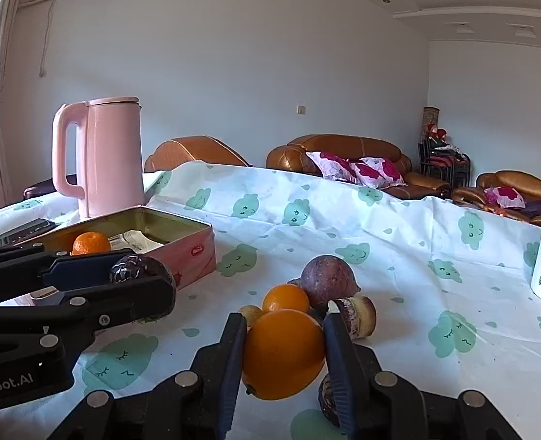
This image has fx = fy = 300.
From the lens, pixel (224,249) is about 0.363 metres away.
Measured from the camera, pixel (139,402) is 0.067 metres away.
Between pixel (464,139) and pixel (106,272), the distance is 4.781 metres.
